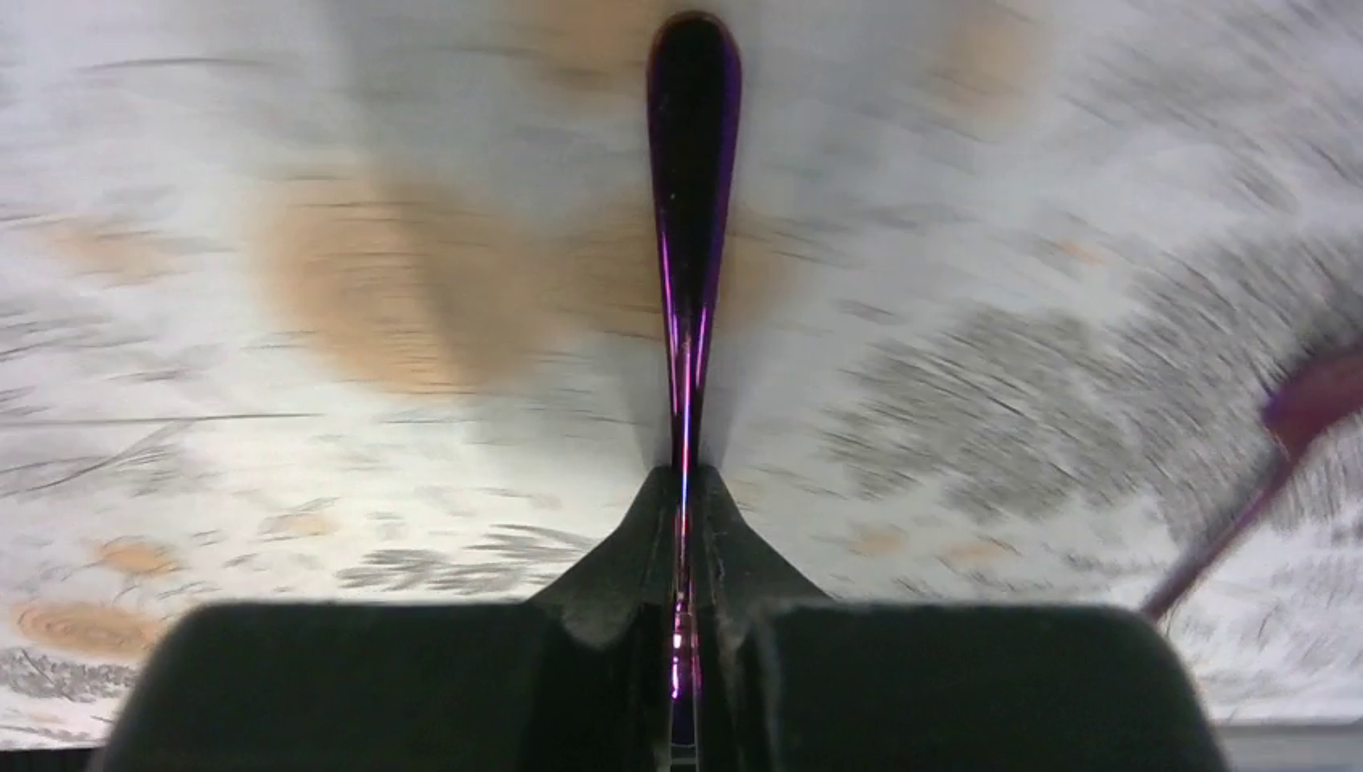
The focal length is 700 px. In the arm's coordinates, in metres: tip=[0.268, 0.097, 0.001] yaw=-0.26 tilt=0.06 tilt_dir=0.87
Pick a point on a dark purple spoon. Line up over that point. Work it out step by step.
Dark purple spoon: at (1318, 401)
Spot straight below the gripper: (684, 478)
Gap right in the picture ≈ 0.126 m
Gap up in the picture ≈ 0.019 m
Picture right, in the arm's axes = (cos(yaw), sin(yaw)) = (cos(-0.26), sin(-0.26)) = (0.966, -0.257)
Picture up, in the arm's axes = (-sin(yaw), cos(yaw)) = (0.257, 0.966)
Move = gap right * picture right + gap up * picture up = 0.126 * (0.966, -0.257) + 0.019 * (0.257, 0.966) = (0.127, -0.014) m
Target = tip + move = (0.268, 0.097) + (0.127, -0.014) = (0.395, 0.083) m
Distance to move = sqrt(0.127^2 + (-0.014)^2) = 0.128 m
Lined up before moving (within 0.02 m)? 0.128 >= 0.02, so no
